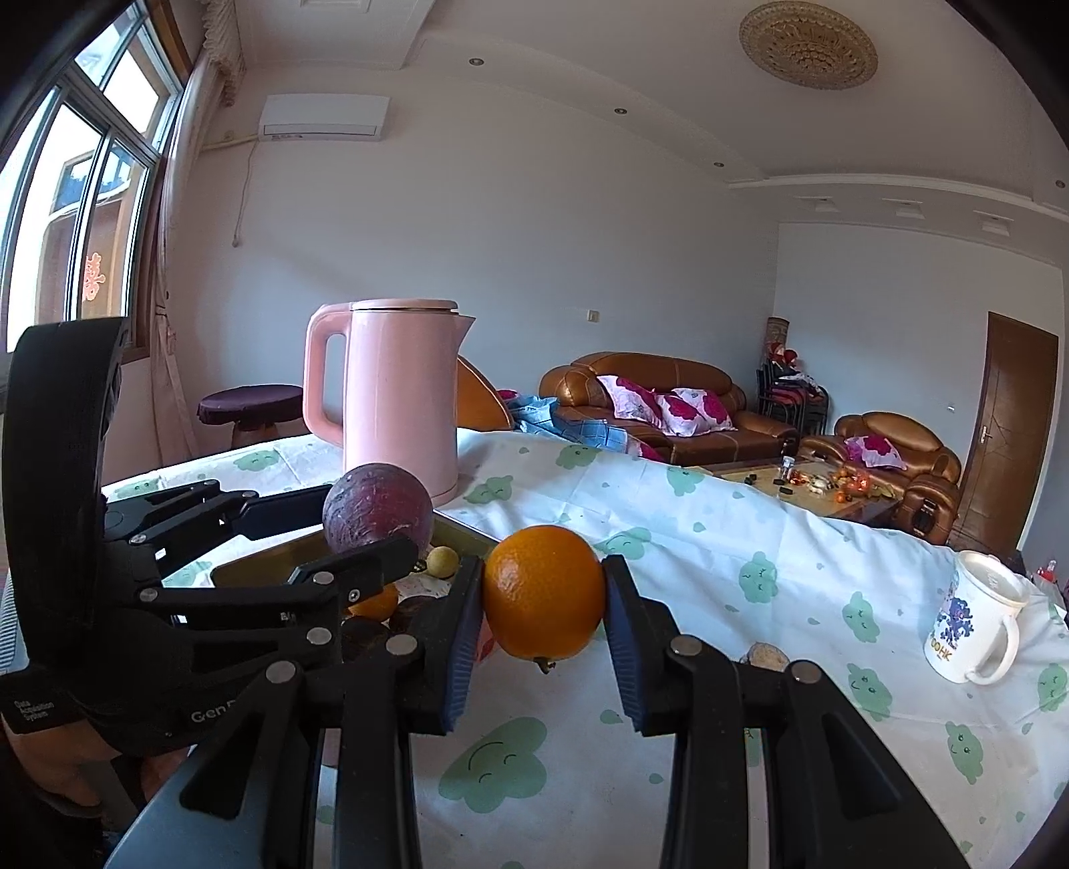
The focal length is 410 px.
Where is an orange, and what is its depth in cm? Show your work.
Pixel: (543, 583)
Edge pixels: (487, 620), (601, 567)
Size in the image = √((601 − 487)² + (620 − 567)²) = 126 px
Physical size ≈ 3.4 cm
Distance = focal length × physical size ÷ size in the image = 410 × 3.4 ÷ 126 = 11.1 cm
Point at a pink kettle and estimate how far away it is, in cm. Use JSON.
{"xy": [402, 345], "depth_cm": 38.7}
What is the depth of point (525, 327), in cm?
271.9
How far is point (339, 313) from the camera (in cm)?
39.7
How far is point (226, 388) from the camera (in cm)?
189.5
